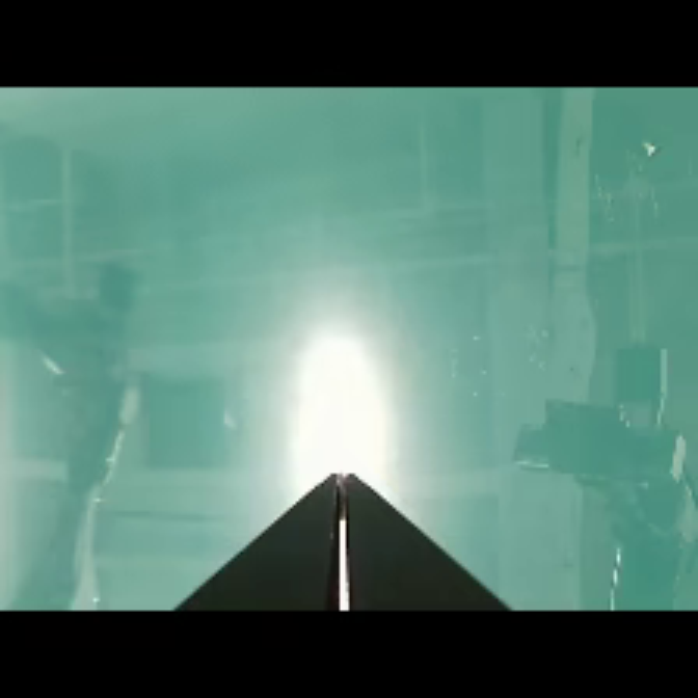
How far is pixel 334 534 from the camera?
0.13m

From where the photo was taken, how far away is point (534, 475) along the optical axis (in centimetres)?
33.2

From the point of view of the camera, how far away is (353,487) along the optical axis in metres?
0.16

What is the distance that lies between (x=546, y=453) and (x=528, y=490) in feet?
0.06

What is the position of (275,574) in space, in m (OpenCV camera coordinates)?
(-0.004, 0.030, 0.115)

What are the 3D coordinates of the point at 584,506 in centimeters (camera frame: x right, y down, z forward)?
(12.8, 5.4, 32.5)

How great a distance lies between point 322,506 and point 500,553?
0.720 feet

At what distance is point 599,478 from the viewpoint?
32.2 centimetres

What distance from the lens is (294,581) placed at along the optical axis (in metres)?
0.11

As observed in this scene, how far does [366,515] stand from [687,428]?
22.6cm

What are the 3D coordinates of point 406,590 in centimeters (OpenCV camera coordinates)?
(1.6, 3.1, 11.0)

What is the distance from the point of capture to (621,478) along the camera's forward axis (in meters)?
0.32

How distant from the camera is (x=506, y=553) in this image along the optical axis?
338mm

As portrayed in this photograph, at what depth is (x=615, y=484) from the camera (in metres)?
0.32

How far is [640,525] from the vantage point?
0.32m

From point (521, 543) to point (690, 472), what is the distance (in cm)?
7.9
